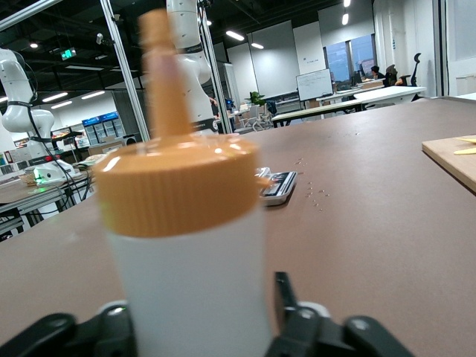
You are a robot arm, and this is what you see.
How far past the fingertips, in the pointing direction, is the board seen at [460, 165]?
0.27 m
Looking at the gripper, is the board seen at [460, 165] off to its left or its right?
right
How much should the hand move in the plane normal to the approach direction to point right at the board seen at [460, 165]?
right: 0.34 m / up: 0.05 m
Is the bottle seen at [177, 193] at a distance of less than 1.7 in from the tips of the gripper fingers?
no
